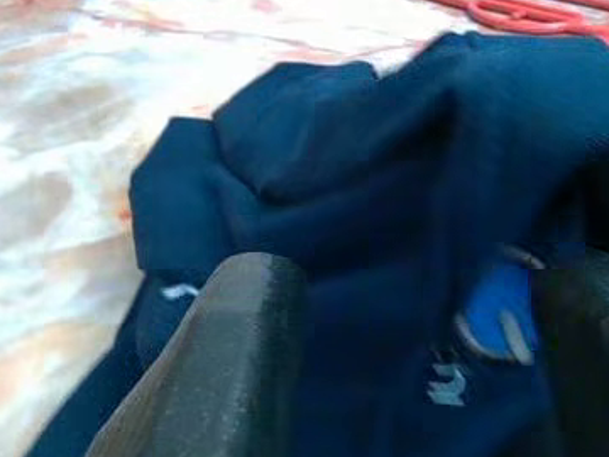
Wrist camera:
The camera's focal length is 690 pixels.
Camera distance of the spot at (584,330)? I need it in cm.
~7.7 centimetres
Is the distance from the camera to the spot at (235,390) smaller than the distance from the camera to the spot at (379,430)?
yes
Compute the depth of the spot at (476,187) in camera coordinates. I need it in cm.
~11.1 centimetres
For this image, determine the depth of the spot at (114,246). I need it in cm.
~29.6 centimetres
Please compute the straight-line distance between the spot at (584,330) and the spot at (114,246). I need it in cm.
~24.6 centimetres
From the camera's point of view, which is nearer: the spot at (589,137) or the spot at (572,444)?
the spot at (572,444)
